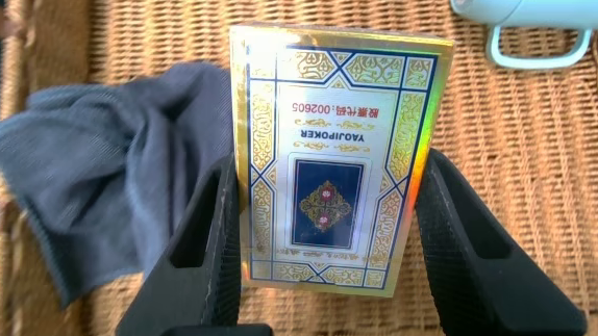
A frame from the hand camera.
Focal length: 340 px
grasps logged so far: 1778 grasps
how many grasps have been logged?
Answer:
1778 grasps
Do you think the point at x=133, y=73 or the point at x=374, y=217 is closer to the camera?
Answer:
the point at x=374, y=217
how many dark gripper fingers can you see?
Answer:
There are two, one on each side.
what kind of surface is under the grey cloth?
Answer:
It's a tan woven surface that looks like wicker.
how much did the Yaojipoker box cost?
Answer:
Can't tell the price from the photo.
